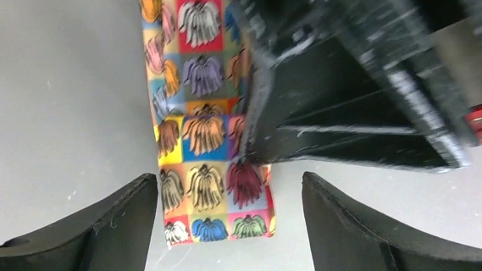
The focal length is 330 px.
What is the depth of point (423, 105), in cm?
7.0
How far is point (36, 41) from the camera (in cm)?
15.2
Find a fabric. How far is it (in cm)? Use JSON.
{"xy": [217, 197], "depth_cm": 14.1}
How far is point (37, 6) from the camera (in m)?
0.147
